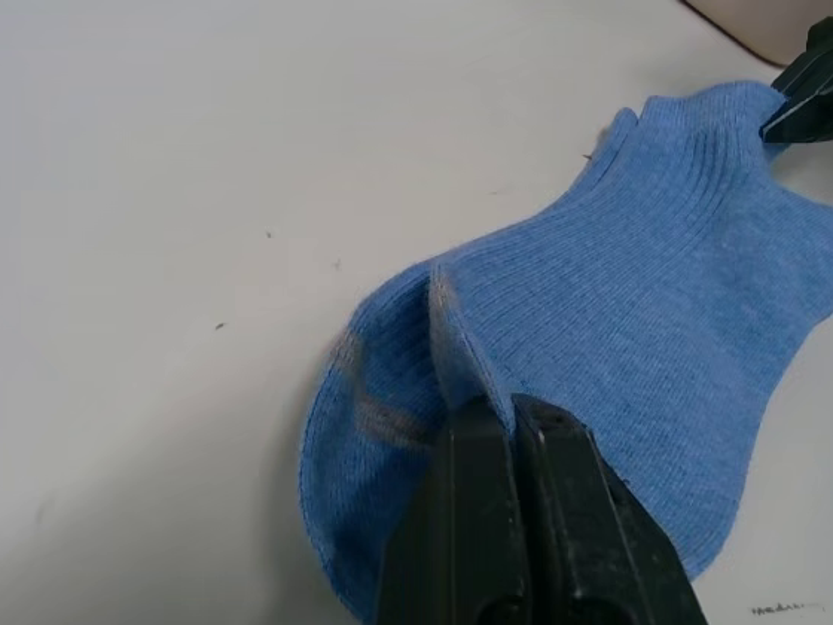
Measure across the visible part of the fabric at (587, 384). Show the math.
Real size ≈ 8.7 cm
Endpoints: (482, 238), (713, 557)
Apparent size = √((713 − 482)² + (557 − 238)²) = 394 px
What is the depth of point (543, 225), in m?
0.154
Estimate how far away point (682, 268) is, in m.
0.163
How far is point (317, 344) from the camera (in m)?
0.121
